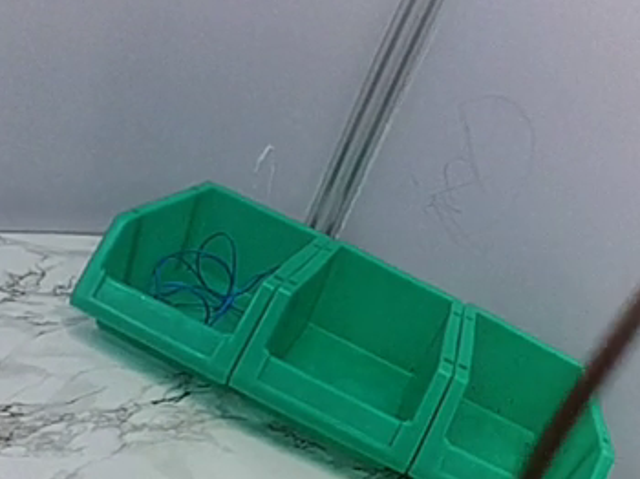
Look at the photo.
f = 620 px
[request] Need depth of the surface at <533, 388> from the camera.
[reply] About 479 millimetres.
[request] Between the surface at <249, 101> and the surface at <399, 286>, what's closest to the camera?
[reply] The closer one is the surface at <399, 286>.
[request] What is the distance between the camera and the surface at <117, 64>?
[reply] About 510 millimetres.
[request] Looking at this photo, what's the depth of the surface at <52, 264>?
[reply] About 463 millimetres from the camera.
